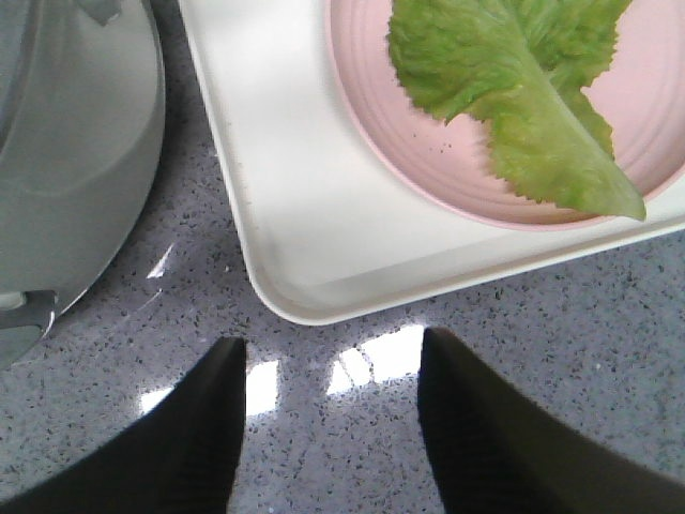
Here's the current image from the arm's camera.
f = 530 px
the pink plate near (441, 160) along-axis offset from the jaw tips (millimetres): 165
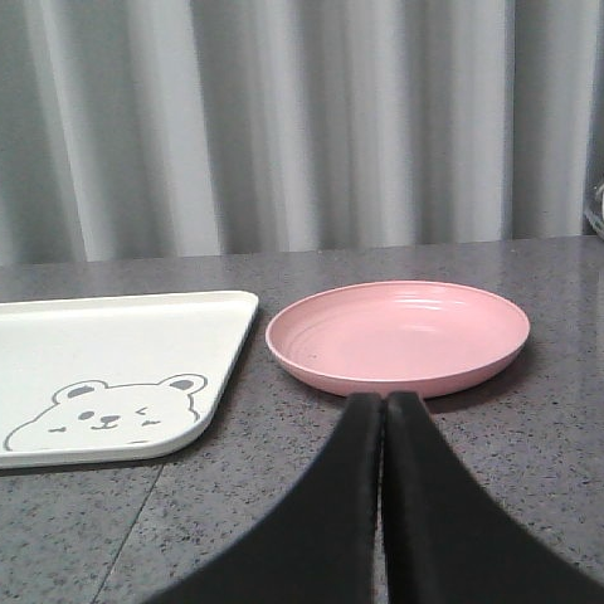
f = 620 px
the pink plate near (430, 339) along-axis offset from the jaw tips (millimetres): 345
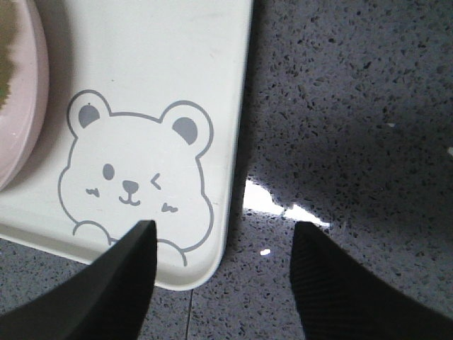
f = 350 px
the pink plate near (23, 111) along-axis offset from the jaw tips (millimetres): 143
